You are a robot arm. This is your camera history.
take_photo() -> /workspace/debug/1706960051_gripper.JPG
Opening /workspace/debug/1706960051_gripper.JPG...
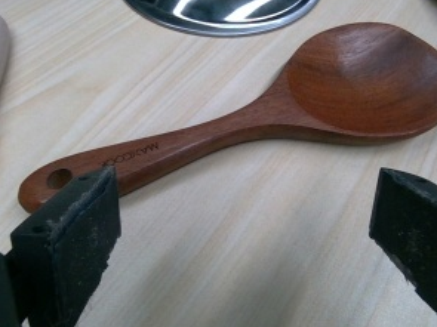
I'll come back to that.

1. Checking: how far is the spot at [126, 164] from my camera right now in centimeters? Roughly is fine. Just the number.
13
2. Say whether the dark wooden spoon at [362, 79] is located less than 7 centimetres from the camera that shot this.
no
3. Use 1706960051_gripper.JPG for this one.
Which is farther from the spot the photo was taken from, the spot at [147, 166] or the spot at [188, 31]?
spot at [188, 31]
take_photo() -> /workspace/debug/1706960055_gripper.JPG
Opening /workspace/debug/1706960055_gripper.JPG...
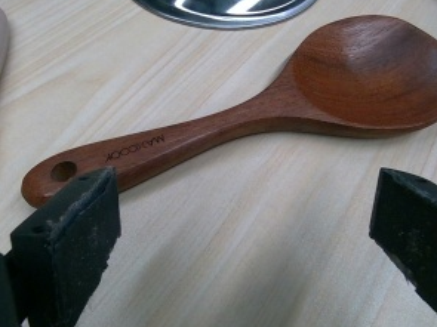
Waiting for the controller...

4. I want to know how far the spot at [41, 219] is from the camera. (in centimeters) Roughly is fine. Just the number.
6
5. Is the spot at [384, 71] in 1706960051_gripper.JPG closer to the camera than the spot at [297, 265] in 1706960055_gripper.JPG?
no
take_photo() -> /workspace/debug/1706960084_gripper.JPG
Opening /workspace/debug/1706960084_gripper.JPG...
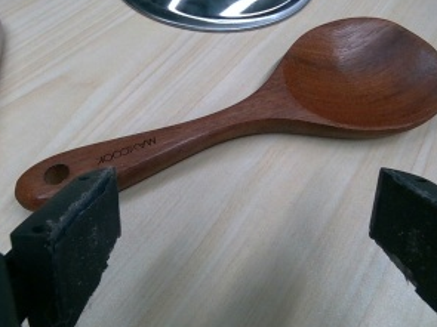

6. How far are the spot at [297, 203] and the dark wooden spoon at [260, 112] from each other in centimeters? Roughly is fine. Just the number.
4
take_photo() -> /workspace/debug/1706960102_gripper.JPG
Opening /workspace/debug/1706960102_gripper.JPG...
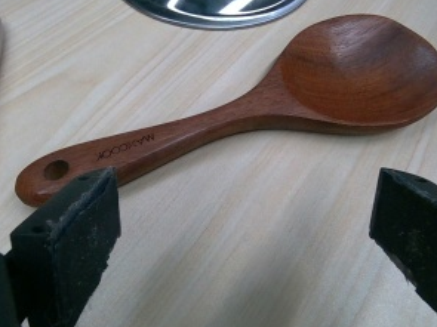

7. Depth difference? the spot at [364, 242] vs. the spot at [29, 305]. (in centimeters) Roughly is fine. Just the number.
7
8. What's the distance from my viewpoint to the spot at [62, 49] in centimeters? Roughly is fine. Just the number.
18
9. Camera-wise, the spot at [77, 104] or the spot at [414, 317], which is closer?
spot at [414, 317]
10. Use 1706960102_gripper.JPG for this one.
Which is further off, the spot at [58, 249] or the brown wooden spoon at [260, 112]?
brown wooden spoon at [260, 112]
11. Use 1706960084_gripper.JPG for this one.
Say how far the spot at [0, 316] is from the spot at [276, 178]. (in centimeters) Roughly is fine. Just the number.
12
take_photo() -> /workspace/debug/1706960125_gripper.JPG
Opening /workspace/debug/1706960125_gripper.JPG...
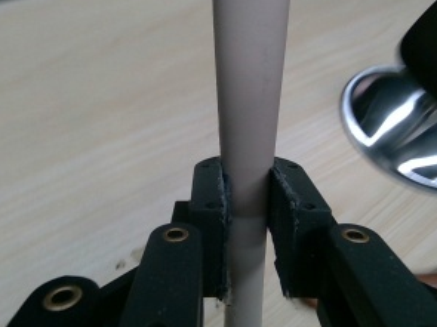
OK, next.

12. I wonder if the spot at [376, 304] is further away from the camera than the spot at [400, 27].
no
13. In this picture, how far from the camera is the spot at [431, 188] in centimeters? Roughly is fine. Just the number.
25
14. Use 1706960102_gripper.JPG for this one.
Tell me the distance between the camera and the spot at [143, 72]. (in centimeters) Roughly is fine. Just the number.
18
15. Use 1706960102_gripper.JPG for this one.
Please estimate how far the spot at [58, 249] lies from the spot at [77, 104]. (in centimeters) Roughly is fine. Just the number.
12
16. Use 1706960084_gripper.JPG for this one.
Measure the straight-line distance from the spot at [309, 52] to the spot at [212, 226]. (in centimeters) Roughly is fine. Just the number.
10
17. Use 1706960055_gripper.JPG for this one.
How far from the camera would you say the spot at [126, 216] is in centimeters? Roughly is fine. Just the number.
13
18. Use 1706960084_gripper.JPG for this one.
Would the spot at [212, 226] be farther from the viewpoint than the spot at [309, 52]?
no
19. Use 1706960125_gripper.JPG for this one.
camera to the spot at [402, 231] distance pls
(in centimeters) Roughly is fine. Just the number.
23
